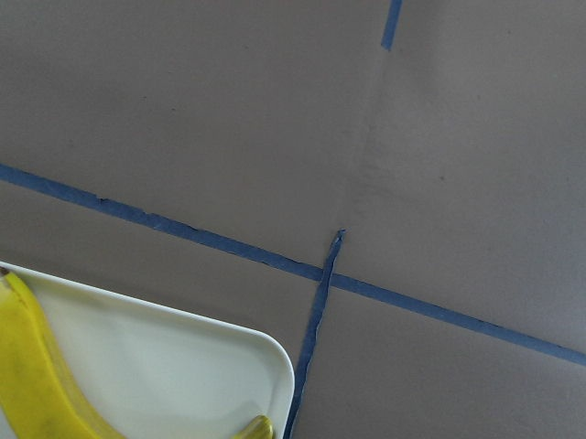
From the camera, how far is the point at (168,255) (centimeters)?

28.6

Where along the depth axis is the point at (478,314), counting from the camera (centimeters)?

34.5

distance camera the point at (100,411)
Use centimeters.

25.7

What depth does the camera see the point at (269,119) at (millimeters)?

326

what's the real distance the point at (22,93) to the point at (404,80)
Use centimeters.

29.0

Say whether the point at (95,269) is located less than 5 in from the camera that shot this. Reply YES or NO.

NO

